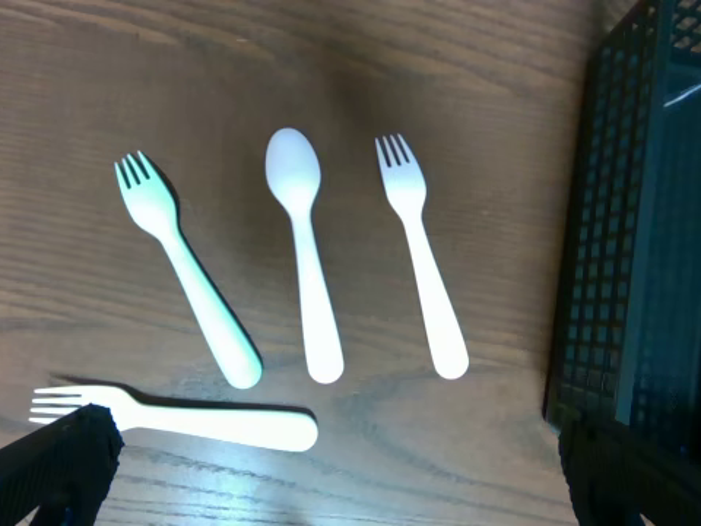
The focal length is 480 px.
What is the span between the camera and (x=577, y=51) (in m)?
0.334

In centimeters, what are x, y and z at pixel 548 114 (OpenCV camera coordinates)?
(13.4, -10.1, 32.7)

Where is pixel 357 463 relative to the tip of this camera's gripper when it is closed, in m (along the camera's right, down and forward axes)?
(0.008, 0.088, 0.193)

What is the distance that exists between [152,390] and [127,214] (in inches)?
4.23

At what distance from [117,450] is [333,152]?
0.237 metres

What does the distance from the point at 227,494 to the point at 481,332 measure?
184 mm

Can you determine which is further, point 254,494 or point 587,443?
point 254,494

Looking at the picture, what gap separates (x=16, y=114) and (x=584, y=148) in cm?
35.9

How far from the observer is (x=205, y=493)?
0.903ft

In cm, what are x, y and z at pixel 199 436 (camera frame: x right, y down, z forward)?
(-9.0, 10.2, 27.6)

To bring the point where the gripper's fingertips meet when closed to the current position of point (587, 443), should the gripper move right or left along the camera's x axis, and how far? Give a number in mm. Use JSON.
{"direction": "right", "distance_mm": 47}

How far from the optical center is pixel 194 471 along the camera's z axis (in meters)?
0.275

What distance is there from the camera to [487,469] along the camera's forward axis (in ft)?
0.980

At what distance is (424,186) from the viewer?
30.3 centimetres

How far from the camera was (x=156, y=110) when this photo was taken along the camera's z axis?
292mm

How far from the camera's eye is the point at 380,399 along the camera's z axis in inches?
11.57

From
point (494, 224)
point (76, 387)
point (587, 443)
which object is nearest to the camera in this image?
point (587, 443)

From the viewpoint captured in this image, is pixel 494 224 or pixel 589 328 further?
pixel 494 224

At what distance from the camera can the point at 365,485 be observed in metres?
0.288

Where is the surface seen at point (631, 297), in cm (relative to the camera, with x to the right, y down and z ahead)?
(14.0, 1.7, 24.0)

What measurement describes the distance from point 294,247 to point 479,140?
0.467ft

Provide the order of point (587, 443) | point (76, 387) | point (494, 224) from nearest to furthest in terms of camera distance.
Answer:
point (587, 443)
point (76, 387)
point (494, 224)

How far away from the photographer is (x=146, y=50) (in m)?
0.295

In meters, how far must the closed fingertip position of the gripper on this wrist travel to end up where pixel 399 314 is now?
0.208

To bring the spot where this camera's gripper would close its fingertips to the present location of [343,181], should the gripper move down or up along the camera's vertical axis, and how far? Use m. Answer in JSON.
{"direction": "up", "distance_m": 0.086}

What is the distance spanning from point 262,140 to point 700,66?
30.0cm

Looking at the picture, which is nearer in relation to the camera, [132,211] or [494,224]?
[132,211]
